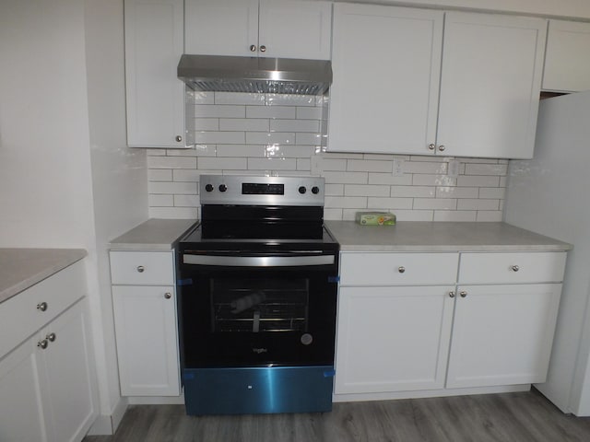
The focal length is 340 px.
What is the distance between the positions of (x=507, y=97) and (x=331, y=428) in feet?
6.56

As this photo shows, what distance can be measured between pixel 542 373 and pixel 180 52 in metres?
2.61

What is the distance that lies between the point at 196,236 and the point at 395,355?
3.95 ft

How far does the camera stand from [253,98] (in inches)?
80.7

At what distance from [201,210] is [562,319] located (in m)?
2.10

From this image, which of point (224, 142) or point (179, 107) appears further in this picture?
point (224, 142)

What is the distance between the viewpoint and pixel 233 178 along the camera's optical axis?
2.03 m

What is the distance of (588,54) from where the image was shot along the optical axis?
1.89m

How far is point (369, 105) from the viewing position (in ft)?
5.98

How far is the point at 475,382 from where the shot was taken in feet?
6.13

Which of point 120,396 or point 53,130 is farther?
point 120,396

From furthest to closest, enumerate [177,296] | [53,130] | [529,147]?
[529,147] > [177,296] > [53,130]

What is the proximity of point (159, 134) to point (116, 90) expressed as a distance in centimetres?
28

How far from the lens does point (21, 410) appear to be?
1.10 metres

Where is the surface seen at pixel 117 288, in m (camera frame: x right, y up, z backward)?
(-0.84, -0.32, -1.60)

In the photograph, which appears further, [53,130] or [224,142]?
[224,142]

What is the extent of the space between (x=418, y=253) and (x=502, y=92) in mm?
1039

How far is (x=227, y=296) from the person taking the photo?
164 cm

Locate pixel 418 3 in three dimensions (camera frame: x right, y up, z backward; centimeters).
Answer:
(63, 111, -174)

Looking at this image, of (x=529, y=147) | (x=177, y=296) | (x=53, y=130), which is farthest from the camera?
(x=529, y=147)

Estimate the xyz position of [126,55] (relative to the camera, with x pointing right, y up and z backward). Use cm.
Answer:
(-85, 84, -172)

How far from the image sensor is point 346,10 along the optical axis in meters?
1.74

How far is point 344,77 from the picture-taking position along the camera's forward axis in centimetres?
179
